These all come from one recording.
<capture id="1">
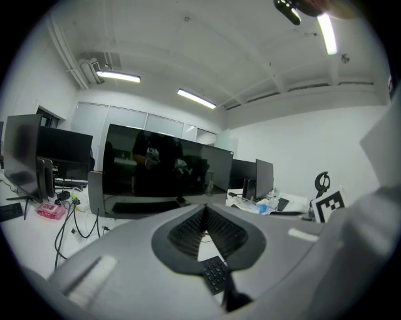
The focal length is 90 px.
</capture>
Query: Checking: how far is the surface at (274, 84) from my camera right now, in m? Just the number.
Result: 1.87
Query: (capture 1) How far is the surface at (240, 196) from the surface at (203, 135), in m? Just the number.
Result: 2.94
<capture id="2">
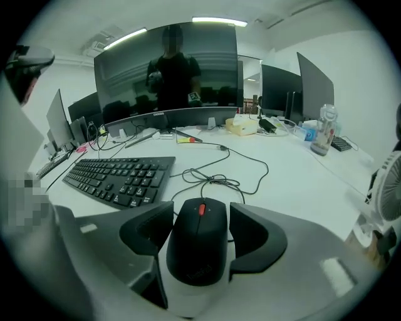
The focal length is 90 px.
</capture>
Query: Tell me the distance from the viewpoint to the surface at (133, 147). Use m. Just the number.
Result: 0.34
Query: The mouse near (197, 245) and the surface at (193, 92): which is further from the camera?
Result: surface at (193, 92)
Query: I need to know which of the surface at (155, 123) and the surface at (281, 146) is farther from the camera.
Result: surface at (155, 123)
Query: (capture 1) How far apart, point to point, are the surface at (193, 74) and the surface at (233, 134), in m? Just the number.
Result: 2.43
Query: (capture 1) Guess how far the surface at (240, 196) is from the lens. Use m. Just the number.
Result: 0.97
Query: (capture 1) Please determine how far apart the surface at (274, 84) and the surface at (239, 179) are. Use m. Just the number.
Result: 3.02
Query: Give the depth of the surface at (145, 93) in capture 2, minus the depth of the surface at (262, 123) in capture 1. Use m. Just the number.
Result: -2.15
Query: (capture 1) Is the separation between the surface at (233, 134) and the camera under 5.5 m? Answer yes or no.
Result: Yes
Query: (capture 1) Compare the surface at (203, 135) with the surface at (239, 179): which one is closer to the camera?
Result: surface at (239, 179)
